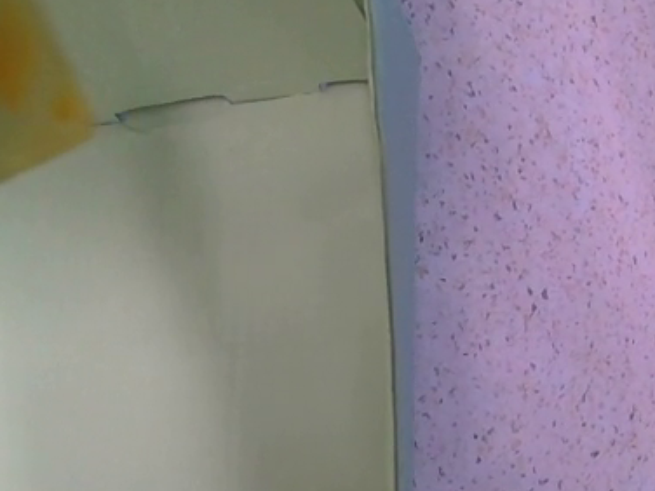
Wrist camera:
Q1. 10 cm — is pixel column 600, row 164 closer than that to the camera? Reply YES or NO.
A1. NO.

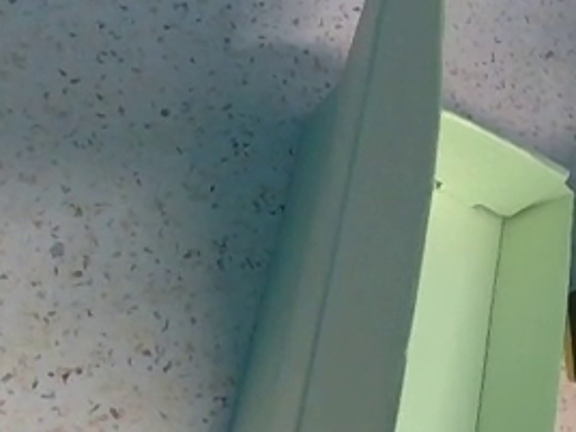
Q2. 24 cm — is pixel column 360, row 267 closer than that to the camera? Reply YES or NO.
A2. YES.

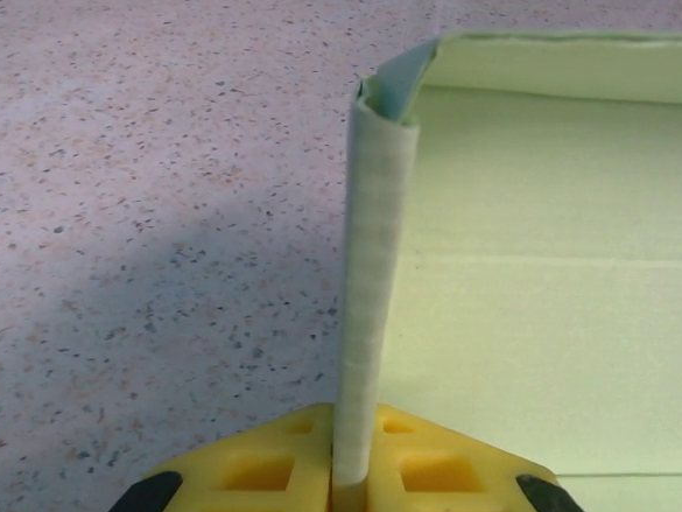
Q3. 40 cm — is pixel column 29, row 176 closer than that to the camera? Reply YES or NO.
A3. YES.

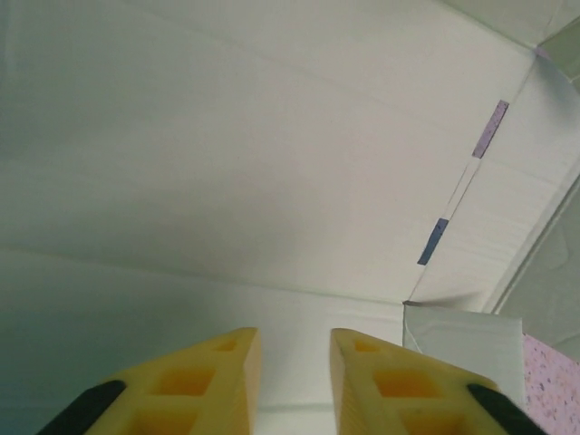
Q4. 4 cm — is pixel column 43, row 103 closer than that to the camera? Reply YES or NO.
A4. NO.

